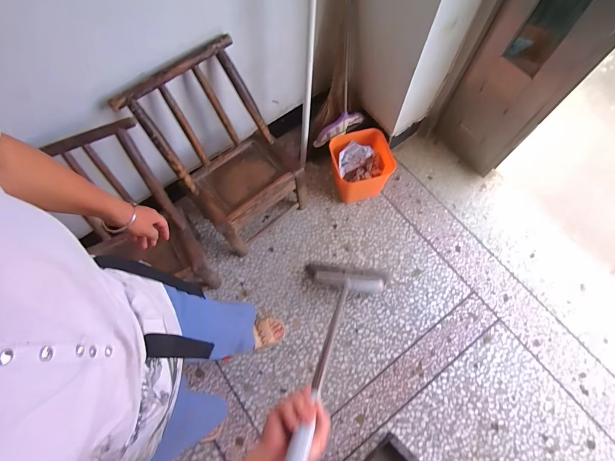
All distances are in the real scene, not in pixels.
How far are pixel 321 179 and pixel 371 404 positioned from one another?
0.943 m

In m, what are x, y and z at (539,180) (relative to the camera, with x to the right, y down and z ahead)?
(1.074, -0.230, 1.474)

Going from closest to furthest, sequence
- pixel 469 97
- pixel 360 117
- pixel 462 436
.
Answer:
pixel 462 436, pixel 469 97, pixel 360 117

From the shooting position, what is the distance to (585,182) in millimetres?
1530

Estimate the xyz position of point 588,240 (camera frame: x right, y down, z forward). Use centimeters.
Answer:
(122.4, 4.4, 138.9)

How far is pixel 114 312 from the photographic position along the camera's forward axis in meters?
0.322

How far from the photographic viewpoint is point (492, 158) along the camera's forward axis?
137.5 cm

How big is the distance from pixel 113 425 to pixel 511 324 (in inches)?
53.71

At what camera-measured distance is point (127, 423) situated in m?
0.340

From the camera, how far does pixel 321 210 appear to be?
1430 mm

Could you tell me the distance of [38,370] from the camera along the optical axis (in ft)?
0.714

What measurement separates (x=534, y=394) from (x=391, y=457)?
0.568m

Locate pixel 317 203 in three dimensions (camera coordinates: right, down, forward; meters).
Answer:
(0.046, -0.124, 1.444)

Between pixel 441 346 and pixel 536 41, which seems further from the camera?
pixel 536 41

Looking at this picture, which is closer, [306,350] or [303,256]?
[306,350]

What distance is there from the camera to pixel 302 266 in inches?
52.82

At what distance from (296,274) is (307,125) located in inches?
26.51

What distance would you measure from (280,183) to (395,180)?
590 millimetres

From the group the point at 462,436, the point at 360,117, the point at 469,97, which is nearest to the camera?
the point at 462,436

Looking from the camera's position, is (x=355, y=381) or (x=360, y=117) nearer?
(x=355, y=381)

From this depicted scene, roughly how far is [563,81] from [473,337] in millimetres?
930

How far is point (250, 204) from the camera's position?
1.131 metres

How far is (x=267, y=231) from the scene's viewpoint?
140.0cm
